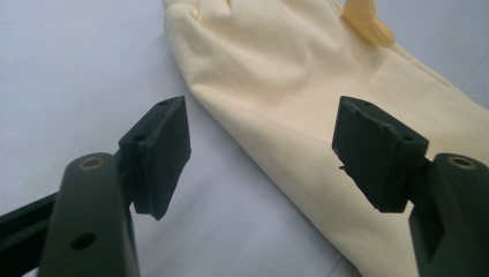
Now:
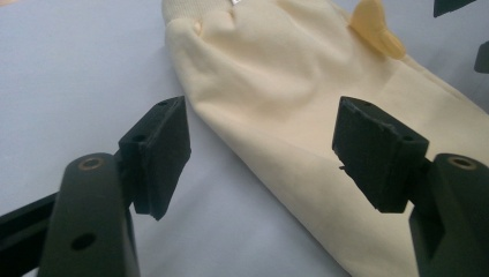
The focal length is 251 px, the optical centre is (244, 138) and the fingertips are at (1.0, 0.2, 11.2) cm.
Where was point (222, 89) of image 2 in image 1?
[217, 72]
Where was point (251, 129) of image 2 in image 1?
[245, 111]
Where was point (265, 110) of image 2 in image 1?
[260, 93]
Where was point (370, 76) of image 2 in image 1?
[361, 64]
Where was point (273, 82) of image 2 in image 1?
[267, 67]
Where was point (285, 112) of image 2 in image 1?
[278, 96]
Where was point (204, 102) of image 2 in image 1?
[200, 83]
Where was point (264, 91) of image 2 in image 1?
[258, 75]
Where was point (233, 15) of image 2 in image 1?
[229, 1]
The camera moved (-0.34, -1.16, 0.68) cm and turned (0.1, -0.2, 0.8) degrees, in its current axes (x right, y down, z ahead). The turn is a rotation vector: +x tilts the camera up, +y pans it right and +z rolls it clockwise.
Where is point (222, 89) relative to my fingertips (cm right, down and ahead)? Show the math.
Same point in image 1: (217, 72)
Lens distortion: small
Corrected for the turn = (217, 72) rotated by (-0.1, 0.2, -0.8) degrees = (217, 73)
Disparity in y = 73 - 89 = -16 px
Pixels from centre = 73 - 138 = -65 px
Depth = (focal length * move down - pixels from centre * move ahead) / disparity = (251 * (-1.16) - (-65) * 0.68) / (-16) = (-291.16 - (-44.2)) / (-16) = -246.96 / (-16) = 15.4 cm
Right of the camera = (x - centre x) * depth / focal length = (222 - 244) * 15.4 / 251 = -1.3 cm
Down from the camera = (y - centre y) * depth / focal length = (89 - 138) * 15.4 / 251 = -3.0 cm
Offset = (right, down, depth) - fingertips = (-1.3, -3.0, 15.4) - (1.0, 0.2, 11.2) = (-2.3, -3.2, 4.2) cm
Would the fingertips close on that exact spot? no
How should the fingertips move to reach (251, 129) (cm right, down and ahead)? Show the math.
Same point in image 1: (245, 111)
Lens distortion: small
Corrected for the turn = (245, 111) rotated by (-0.1, 0.2, -0.8) degrees = (246, 111)
Disparity in y = 111 - 129 = -18 px
Pixels from centre = 111 - 138 = -27 px
Depth = (focal length * move down - pixels from centre * move ahead) / disparity = (251 * (-1.16) - (-27) * 0.68) / (-18) = (-291.16 - (-18.36)) / (-18) = -272.8 / (-18) = 15.2 cm
Right of the camera = (x - centre x) * depth / focal length = (251 - 244) * 15.2 / 251 = 0.4 cm
Down from the camera = (y - centre y) * depth / focal length = (129 - 138) * 15.2 / 251 = -0.5 cm
Offset = (right, down, depth) - fingertips = (0.4, -0.5, 15.2) - (1.0, 0.2, 11.2) = (-0.6, -0.7, 4.0) cm
Would the fingertips close on that exact spot? no
